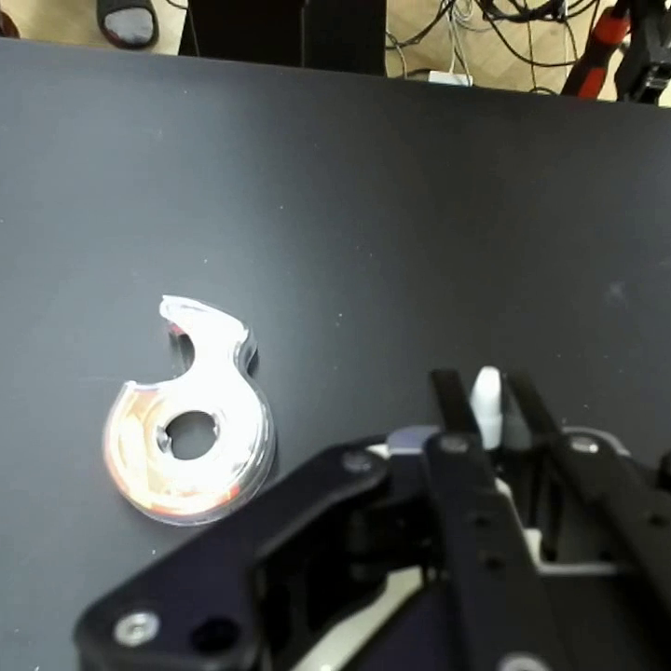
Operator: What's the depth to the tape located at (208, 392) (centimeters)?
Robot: ~27.9 cm
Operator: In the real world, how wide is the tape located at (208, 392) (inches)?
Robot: ~2.6 in
